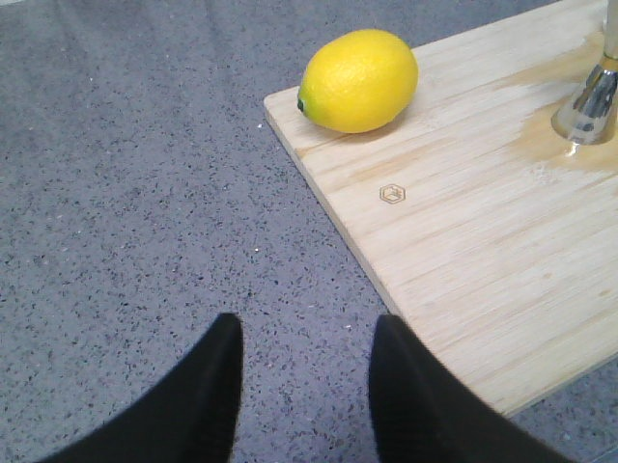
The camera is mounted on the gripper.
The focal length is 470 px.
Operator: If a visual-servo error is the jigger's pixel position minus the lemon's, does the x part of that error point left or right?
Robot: right
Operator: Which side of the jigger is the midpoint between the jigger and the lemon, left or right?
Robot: left
